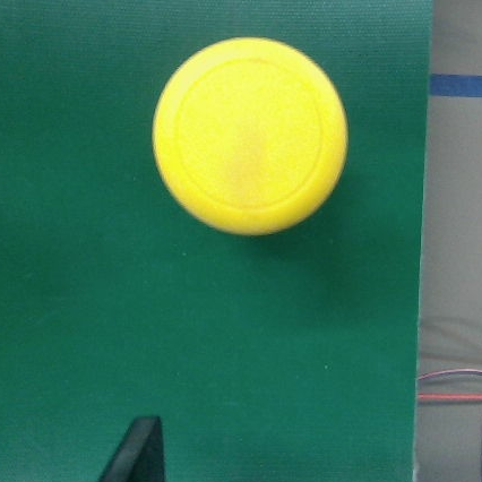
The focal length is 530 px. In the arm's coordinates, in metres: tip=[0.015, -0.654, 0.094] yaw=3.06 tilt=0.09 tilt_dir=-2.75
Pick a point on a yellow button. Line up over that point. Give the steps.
Yellow button: at (249, 125)
Where the gripper would land: (309, 396)
Error right in the image ≈ -0.019 m
Error up in the image ≈ 0.088 m
Image right, in the arm's axes = (cos(yaw), sin(yaw)) = (cos(3.06), sin(3.06)) = (-0.997, 0.082)
Image up, in the arm's axes = (-sin(yaw), cos(yaw)) = (-0.082, -0.997)
Move = error right · image right + error up · image up = -0.019 · (-0.997, 0.082) + 0.088 · (-0.082, -0.997) = (0.012, -0.089) m
Goal = tip + move = (0.015, -0.654) + (0.012, -0.089) = (0.027, -0.743) m
Distance to move = √(0.012² + (-0.089)²) = 0.090 m
Lined up before the move (within 0.02 m)? 0.090 ≥ 0.02, so no
